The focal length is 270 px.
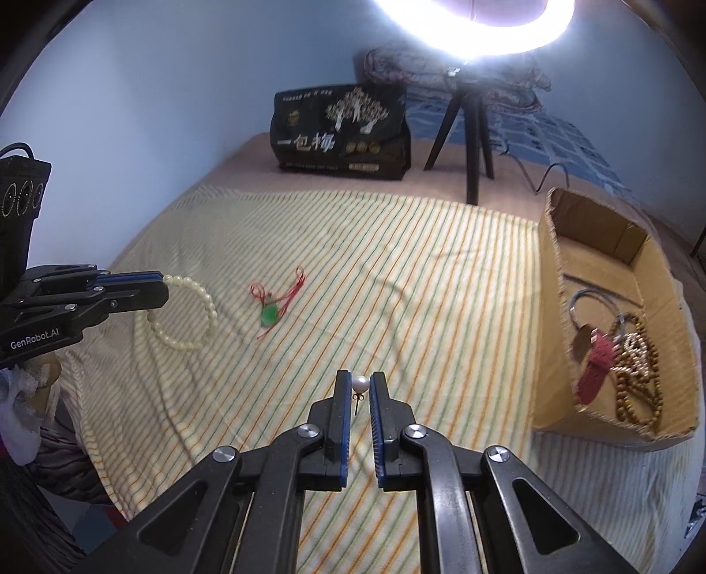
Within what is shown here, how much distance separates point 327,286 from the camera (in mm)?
256

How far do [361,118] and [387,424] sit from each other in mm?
407

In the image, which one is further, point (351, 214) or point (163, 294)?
point (351, 214)

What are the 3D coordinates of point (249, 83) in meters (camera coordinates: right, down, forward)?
(-0.276, -0.579, 0.486)

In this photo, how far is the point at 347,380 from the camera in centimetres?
11.3

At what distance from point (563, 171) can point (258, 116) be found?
779 mm

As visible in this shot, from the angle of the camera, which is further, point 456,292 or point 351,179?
point 351,179

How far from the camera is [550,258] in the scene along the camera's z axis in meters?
0.19

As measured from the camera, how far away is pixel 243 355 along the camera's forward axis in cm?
22.1

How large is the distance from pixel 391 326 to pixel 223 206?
13.60 inches

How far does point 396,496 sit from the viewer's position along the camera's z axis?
14.3cm

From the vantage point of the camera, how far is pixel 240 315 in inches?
9.79

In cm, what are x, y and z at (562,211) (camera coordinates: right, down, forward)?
(25.0, -11.5, 24.2)

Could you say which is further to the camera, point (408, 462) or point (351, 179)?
point (351, 179)

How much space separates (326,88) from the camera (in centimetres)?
32.3

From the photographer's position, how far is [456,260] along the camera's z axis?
0.26 m

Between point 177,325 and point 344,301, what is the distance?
0.617 feet

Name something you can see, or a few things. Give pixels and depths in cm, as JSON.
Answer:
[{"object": "cardboard box", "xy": [556, 309], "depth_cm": 15.4}, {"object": "pearl earring", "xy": [361, 385], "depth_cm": 12.0}]
